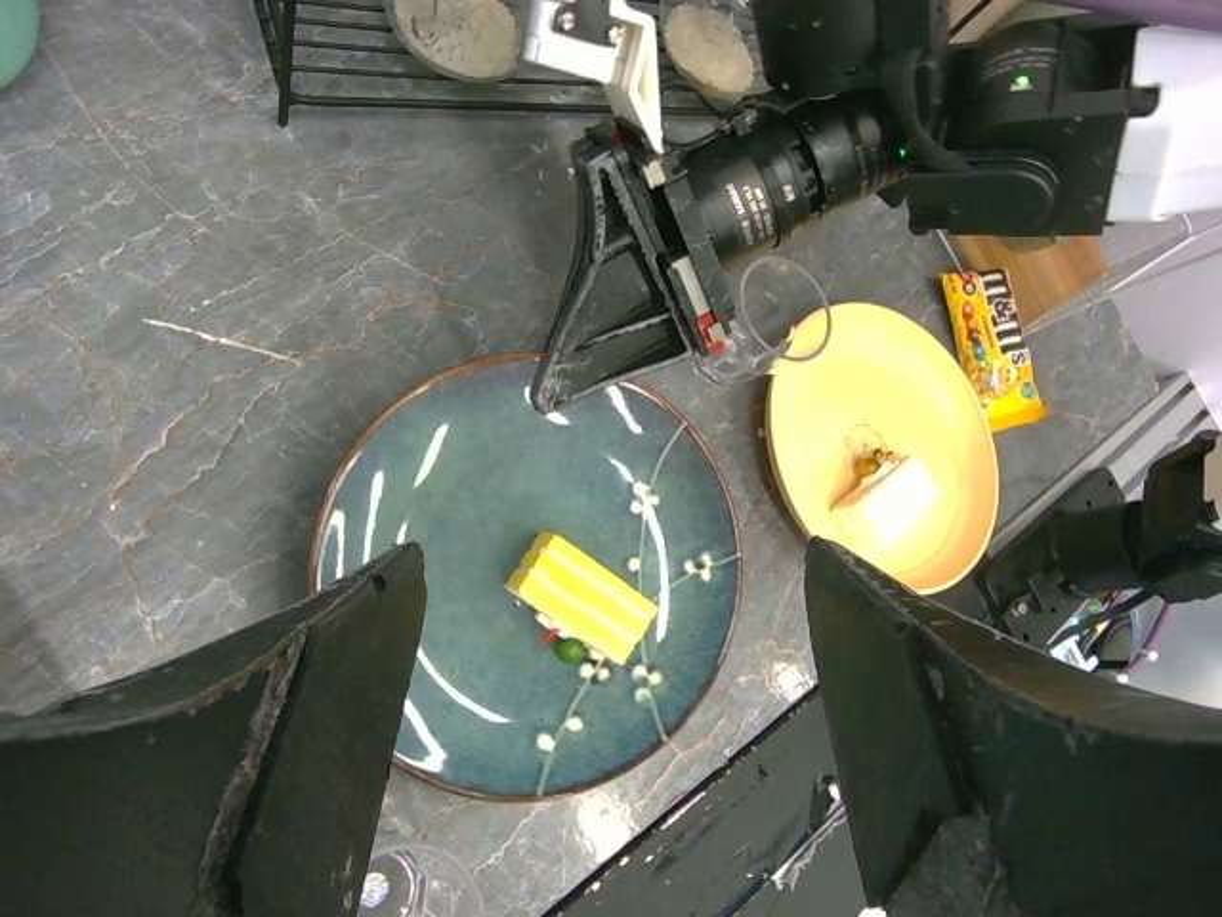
<question>Is the yellow block located at (558, 581) thinner than 0.02 m in width? Write 1 for yes and 0 for no.</question>
<answer>0</answer>
<question>Consider the candy packet located at (995, 354). Is the plate located at (464, 472) to its right or its left in the image?</question>
<answer>left</answer>
<question>The candy packet located at (995, 354) is the goal; which way does the yellow block located at (558, 581) move relative to the camera: farther or closer?</question>
<answer>farther</answer>
